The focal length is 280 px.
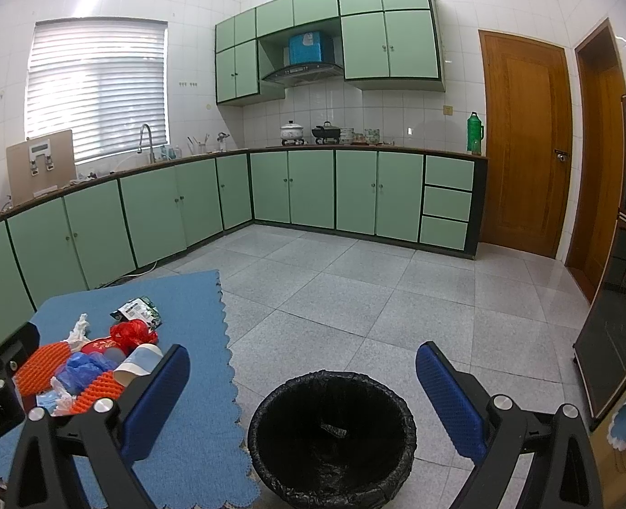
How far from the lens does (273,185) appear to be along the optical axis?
2644mm

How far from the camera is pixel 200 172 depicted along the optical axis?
86.00 inches

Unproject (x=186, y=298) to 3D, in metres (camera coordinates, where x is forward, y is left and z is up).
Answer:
(0.568, 0.278, -0.096)

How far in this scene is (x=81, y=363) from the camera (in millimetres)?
277

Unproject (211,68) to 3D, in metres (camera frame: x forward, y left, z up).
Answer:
(2.547, 1.139, 2.162)

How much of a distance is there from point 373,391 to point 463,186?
174.1cm

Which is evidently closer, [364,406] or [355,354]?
[364,406]

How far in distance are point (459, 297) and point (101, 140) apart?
2.937 meters

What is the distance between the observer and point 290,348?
115.5 centimetres

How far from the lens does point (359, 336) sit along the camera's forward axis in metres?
1.218

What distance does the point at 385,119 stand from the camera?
2403 mm

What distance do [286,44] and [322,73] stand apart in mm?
739

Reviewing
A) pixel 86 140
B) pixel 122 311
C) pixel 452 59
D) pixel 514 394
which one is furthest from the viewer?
pixel 452 59

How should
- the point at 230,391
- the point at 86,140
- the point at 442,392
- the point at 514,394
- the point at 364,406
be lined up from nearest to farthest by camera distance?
the point at 442,392 → the point at 230,391 → the point at 364,406 → the point at 514,394 → the point at 86,140

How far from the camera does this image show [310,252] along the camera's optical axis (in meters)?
2.154

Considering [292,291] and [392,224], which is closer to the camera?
[292,291]

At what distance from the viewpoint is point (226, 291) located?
1618 millimetres

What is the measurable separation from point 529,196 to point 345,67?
6.501ft

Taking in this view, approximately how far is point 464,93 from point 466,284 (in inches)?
67.65

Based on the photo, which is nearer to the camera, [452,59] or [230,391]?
[230,391]

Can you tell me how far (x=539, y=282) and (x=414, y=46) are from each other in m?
2.026

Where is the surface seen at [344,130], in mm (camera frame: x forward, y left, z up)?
(2222, -275, 1060)

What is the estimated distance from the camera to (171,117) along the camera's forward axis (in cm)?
230.3
